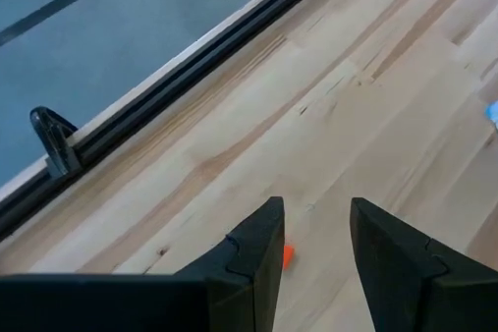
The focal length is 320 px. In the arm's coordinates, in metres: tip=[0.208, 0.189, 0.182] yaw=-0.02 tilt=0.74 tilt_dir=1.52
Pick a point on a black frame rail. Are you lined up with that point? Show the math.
Black frame rail: pixel (41, 189)
Going straight down, the gripper lands at: (299, 261)
Offset right in the image ≈ -0.244 m
Offset up in the image ≈ 0.062 m
Image right, in the arm's axes = (cos(yaw), sin(yaw)) = (cos(-0.02), sin(-0.02)) = (1.000, -0.020)
Image up, in the arm's axes = (-sin(yaw), cos(yaw)) = (0.020, 1.000)
Move = offset right × image right + offset up × image up = -0.244 × (1.000, -0.020) + 0.062 × (0.020, 1.000) = (-0.243, 0.067) m
Goal = tip + move = (0.208, 0.189) + (-0.243, 0.067) = (-0.035, 0.256) m
Distance to move = √((-0.243)² + 0.067²) = 0.252 m
Lined up (within 0.02 m)? 0.252 ≥ 0.02, so no
